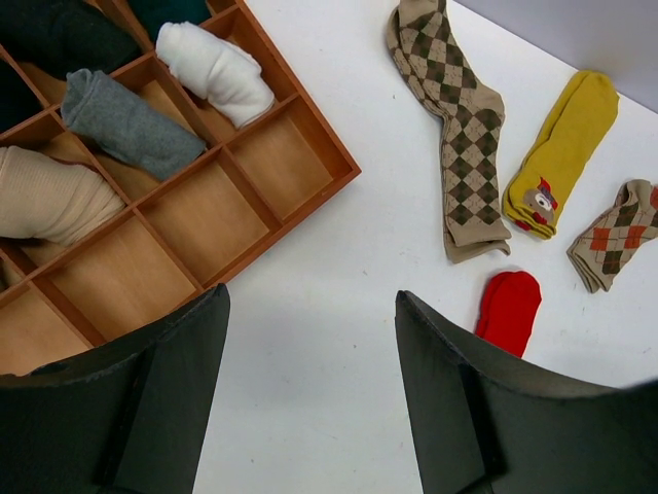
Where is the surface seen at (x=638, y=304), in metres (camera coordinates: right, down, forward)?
(0.463, 0.081, 0.591)

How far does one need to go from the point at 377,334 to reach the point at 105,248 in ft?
0.882

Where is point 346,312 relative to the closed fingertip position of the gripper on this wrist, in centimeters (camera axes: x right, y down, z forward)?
(2.6, 4.6, 26.1)

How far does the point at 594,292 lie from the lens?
0.552 metres

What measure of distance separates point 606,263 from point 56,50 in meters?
0.658

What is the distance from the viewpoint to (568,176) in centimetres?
52.5

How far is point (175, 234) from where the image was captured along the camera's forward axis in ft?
1.133

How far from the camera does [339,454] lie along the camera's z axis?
1.321ft

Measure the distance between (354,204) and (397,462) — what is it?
0.915 feet

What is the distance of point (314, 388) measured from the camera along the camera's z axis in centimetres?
39.4

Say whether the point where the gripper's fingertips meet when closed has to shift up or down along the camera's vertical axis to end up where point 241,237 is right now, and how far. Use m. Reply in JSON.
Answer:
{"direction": "up", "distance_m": 0.029}

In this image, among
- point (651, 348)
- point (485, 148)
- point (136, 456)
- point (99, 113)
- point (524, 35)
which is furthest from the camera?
point (651, 348)

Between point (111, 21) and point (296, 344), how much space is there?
309mm

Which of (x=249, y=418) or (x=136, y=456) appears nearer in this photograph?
(x=136, y=456)

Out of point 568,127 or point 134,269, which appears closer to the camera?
point 134,269

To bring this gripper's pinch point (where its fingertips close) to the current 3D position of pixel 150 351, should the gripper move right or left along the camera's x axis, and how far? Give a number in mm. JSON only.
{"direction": "left", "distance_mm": 32}

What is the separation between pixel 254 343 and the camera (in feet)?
1.225

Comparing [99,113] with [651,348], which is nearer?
[99,113]

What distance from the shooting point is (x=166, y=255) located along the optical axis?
0.342 m

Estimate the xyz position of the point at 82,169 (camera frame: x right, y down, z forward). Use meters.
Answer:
(-0.174, -0.057, 0.283)

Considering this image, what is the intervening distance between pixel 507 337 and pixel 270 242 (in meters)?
0.319

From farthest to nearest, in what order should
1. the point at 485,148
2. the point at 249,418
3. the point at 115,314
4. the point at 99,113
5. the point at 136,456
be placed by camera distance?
the point at 485,148
the point at 249,418
the point at 115,314
the point at 99,113
the point at 136,456

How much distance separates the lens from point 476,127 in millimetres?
464

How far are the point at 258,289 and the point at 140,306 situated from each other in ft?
0.333

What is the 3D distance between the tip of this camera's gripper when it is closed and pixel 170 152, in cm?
21.9

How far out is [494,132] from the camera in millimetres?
471

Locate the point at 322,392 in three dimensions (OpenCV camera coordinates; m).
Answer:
(-0.005, 0.141, 0.397)
